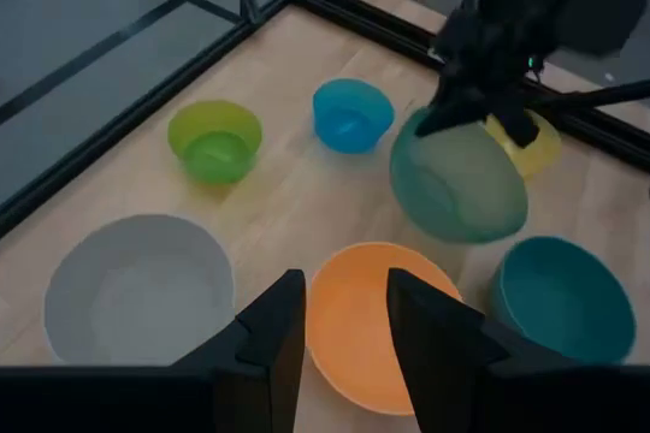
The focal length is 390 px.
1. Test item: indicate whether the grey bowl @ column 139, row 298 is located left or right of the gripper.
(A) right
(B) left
B
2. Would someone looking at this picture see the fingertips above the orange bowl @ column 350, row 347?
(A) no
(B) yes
B
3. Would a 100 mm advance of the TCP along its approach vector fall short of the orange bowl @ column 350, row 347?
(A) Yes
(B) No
A
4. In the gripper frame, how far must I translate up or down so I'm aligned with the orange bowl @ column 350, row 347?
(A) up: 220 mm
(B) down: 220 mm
B
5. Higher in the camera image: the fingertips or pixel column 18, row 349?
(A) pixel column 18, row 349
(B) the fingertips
B
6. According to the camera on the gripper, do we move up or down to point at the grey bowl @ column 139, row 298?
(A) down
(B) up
A
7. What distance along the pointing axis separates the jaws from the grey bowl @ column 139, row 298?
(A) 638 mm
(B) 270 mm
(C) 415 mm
B
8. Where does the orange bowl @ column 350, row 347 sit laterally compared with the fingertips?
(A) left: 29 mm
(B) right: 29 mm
B
